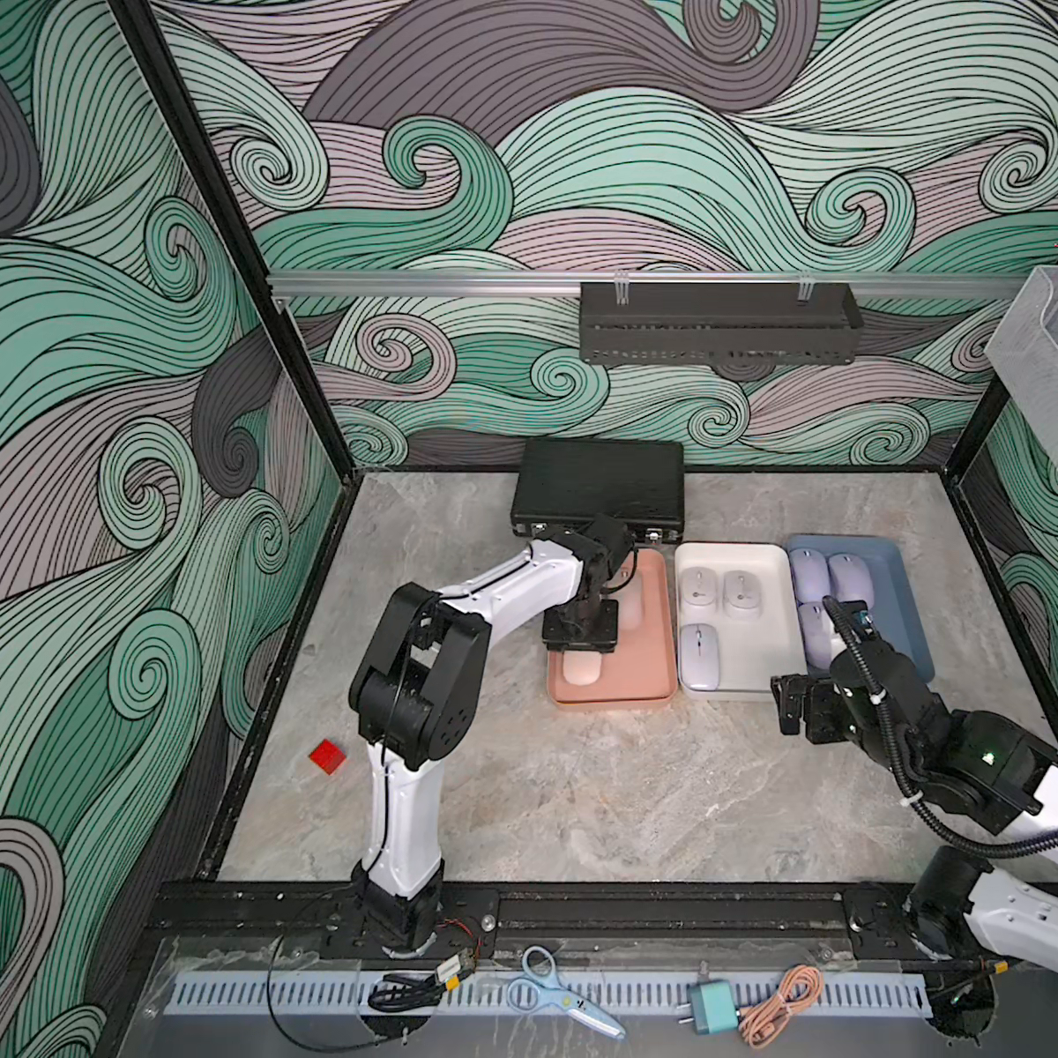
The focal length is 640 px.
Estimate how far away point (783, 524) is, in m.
1.158
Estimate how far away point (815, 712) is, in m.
0.661
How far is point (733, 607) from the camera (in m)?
1.005
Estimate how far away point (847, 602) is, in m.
0.670
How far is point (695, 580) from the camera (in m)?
1.043
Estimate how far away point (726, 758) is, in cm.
88.3
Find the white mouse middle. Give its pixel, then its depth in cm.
(699, 584), 103.7 cm
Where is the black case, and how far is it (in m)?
(649, 480), 1.130 m
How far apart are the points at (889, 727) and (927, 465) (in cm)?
88.7
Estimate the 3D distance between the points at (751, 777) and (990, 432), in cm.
77.5
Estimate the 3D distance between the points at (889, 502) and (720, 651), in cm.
46.9
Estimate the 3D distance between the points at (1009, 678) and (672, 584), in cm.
52.4
